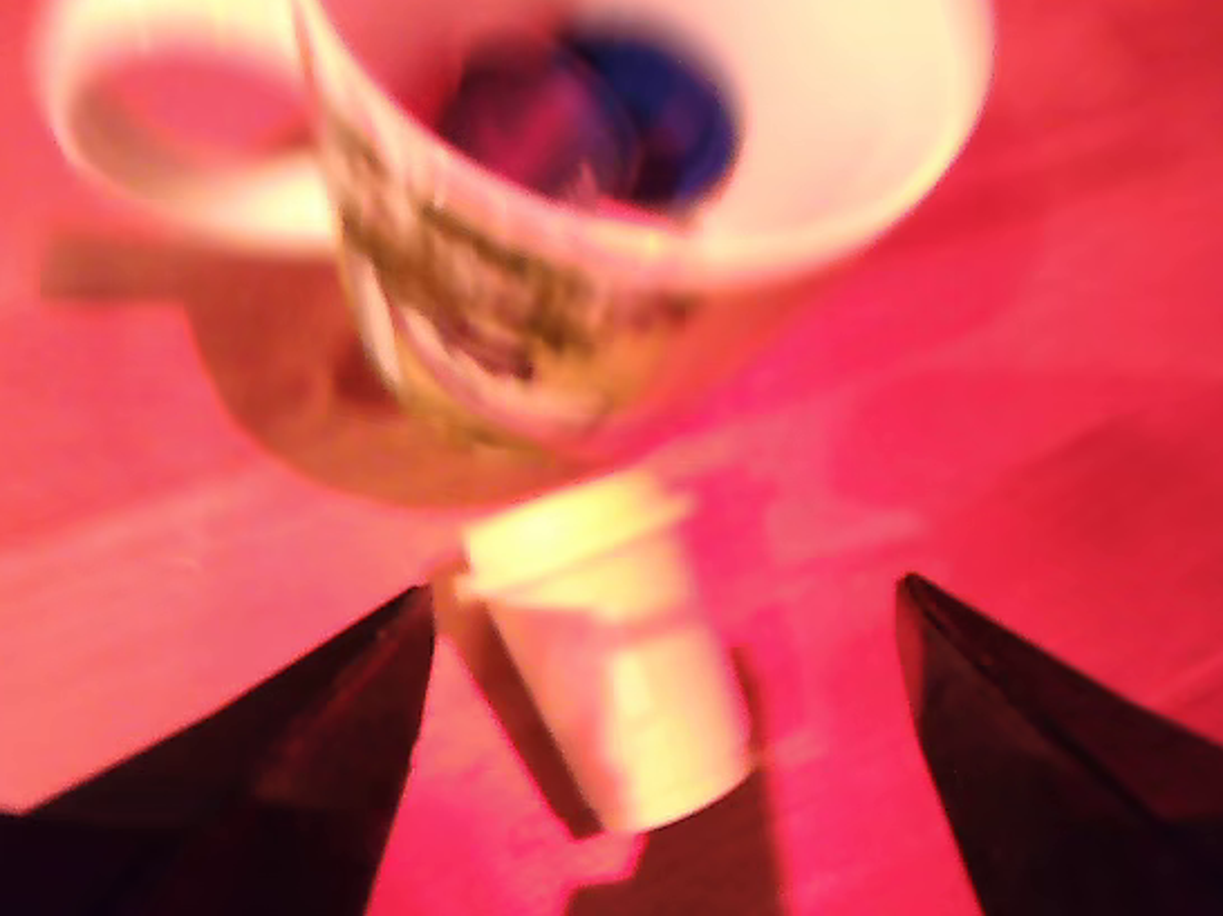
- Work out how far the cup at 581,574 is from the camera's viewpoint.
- 13.7 centimetres
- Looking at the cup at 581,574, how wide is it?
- 2.7 centimetres
